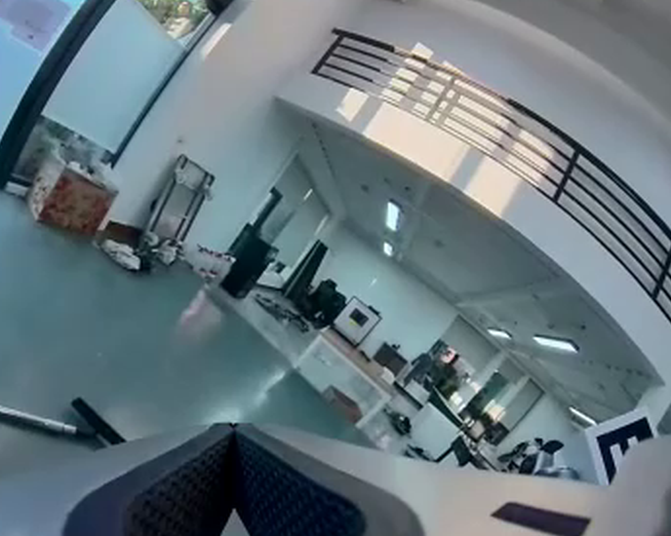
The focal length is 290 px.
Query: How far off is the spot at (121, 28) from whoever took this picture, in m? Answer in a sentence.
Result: Looking through the camera, the spot at (121, 28) is about 1.583 meters away.
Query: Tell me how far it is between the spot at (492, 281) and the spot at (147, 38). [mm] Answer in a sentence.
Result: Taking depth into account, the spot at (492, 281) and the spot at (147, 38) are 5648 millimeters apart.
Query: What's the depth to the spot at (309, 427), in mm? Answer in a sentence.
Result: From the lens, the spot at (309, 427) is about 2037 millimeters away.
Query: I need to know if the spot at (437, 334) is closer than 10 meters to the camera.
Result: yes
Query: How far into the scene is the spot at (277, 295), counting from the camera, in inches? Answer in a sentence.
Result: The camera sees the spot at (277, 295) at a depth of 289.9 inches.
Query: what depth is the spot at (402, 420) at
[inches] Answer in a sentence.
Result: In camera coordinates, the spot at (402, 420) has a depth of 188.7 inches.
